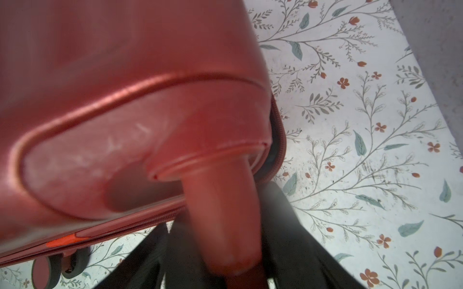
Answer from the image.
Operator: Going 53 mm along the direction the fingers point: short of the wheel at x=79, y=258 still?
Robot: yes
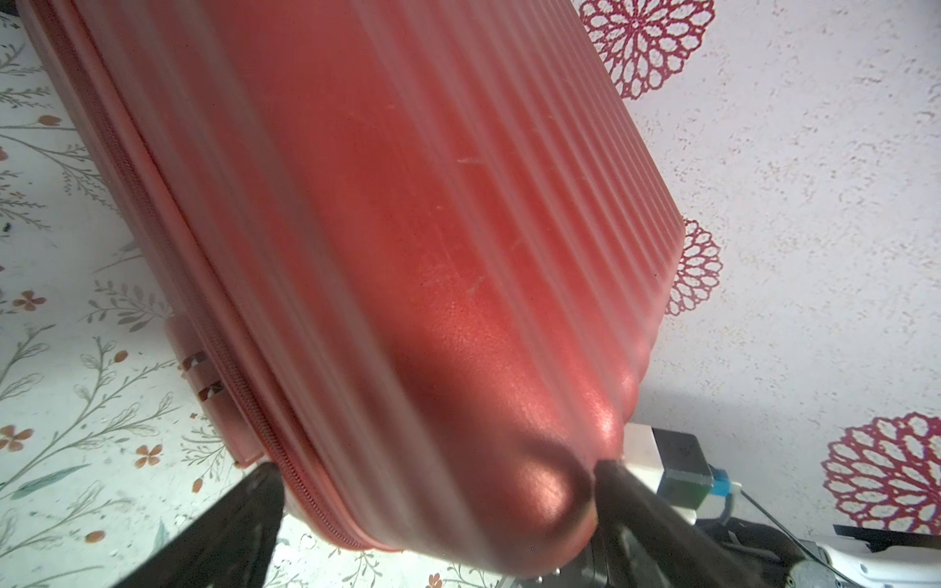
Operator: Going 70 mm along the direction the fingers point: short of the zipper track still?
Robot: no
